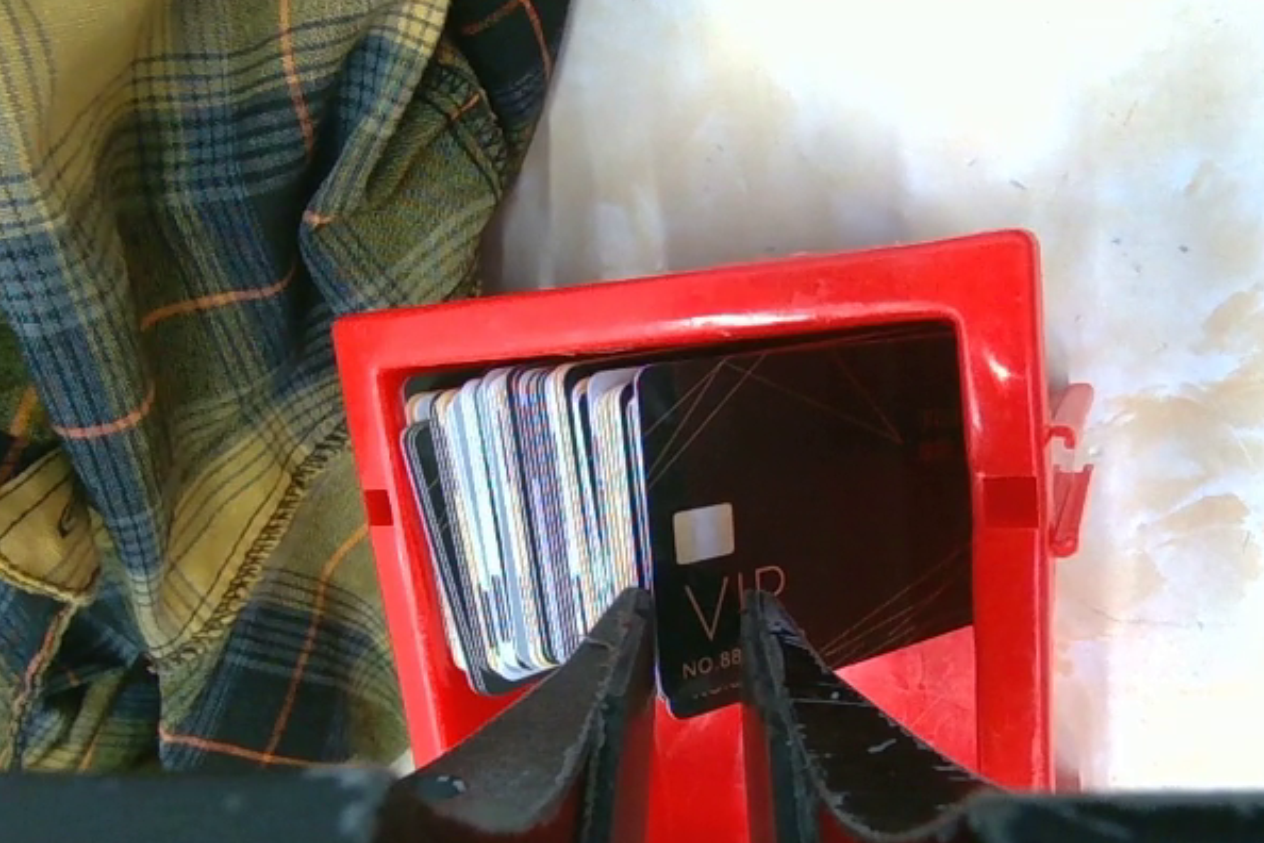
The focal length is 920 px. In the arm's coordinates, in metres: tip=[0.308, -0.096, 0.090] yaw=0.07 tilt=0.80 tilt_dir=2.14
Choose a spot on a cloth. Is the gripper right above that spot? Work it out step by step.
Cloth: at (122, 175)
Spot straight below the gripper: (698, 615)
Error right in the picture ≈ -0.112 m
Error up in the picture ≈ 0.073 m
Picture right, in the arm's axes = (cos(yaw), sin(yaw)) = (cos(0.07), sin(0.07)) = (0.998, 0.070)
Picture up, in the arm's axes = (-sin(yaw), cos(yaw)) = (-0.070, 0.998)
Move = error right × picture right + error up × picture up = -0.112 × (0.998, 0.070) + 0.073 × (-0.070, 0.998) = (-0.117, 0.065) m
New position = tip + move = (0.308, -0.096) + (-0.117, 0.065) = (0.191, -0.031) m
Distance to move = √((-0.117)² + 0.065²) = 0.134 m
Lined up (within 0.02 m)? 0.134 ≥ 0.02, so no
